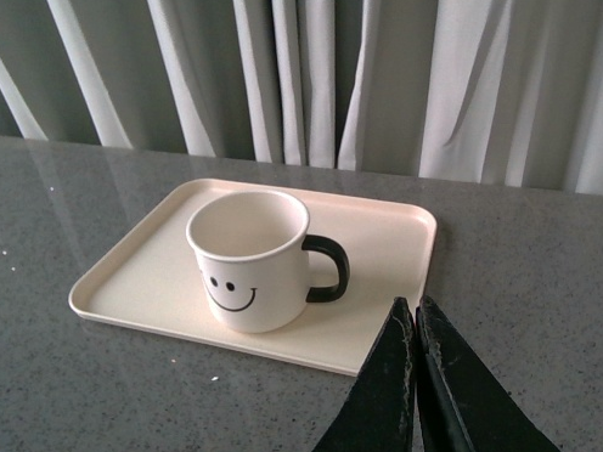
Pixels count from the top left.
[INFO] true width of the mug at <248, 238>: 9.6 centimeters.
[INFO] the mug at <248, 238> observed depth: 42.4 centimeters.
